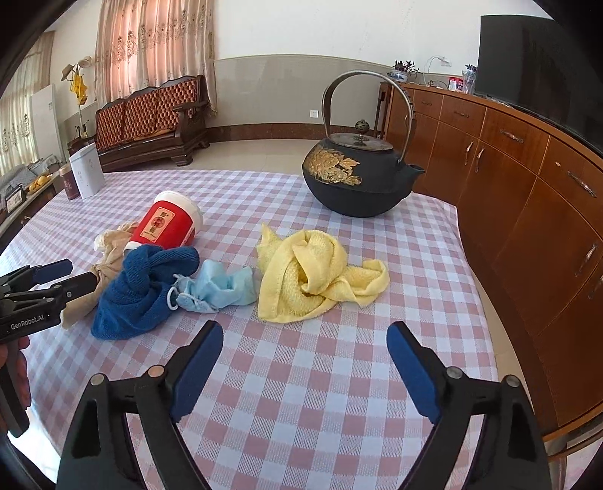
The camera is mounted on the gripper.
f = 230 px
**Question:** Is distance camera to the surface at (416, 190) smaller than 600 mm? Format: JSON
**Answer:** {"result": false}

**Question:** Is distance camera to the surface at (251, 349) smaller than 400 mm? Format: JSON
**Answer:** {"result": true}

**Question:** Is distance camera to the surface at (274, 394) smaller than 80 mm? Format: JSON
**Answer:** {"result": false}

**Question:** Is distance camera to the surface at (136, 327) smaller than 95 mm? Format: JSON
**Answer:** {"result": false}

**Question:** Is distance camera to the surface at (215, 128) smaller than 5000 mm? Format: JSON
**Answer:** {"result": true}

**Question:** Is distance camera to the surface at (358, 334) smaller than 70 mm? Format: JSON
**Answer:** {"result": false}

